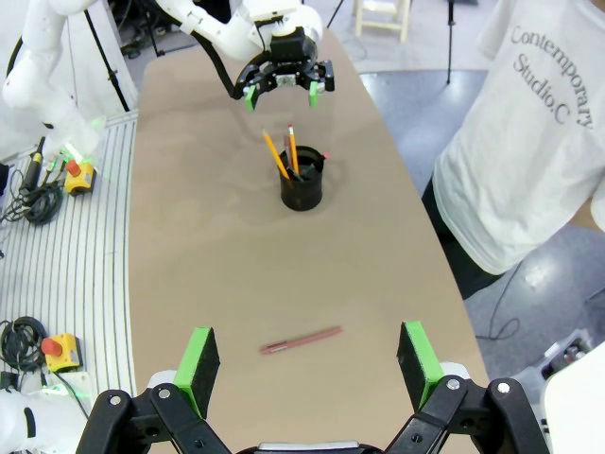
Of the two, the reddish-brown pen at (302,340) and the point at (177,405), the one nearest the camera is the point at (177,405).
